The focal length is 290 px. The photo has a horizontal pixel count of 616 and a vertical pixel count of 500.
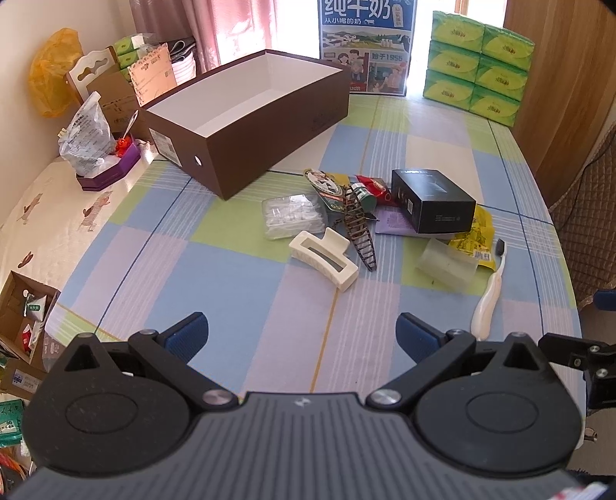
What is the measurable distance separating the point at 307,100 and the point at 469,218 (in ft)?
1.104

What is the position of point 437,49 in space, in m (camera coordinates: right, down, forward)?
(0.338, -0.498, 0.541)

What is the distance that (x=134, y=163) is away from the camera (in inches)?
38.12

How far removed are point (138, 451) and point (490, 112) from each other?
86.9cm

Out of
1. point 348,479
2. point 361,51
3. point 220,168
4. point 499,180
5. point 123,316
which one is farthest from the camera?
point 361,51

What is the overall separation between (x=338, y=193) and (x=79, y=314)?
440 mm

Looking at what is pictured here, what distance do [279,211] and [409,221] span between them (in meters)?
0.178

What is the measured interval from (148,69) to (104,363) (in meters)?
1.501

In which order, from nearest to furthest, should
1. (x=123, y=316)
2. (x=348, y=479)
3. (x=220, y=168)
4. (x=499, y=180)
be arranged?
(x=348, y=479) < (x=123, y=316) < (x=220, y=168) < (x=499, y=180)

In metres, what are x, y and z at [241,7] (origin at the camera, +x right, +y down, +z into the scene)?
(-0.354, -1.356, 1.183)

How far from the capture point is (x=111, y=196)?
90.1 cm

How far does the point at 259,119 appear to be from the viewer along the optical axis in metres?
0.403

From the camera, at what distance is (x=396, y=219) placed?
397mm

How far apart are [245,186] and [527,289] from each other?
0.475 metres

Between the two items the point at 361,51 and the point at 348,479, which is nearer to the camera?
the point at 348,479

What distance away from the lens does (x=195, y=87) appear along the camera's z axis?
0.528 metres

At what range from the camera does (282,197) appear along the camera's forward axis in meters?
0.411

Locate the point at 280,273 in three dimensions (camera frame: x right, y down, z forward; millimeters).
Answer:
(-30, 36, 366)

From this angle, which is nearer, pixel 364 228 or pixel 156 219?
pixel 364 228

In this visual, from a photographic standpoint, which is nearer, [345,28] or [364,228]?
[364,228]

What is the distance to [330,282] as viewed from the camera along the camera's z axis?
353 mm

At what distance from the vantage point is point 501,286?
32.9 centimetres

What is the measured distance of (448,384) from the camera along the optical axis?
6.0 centimetres
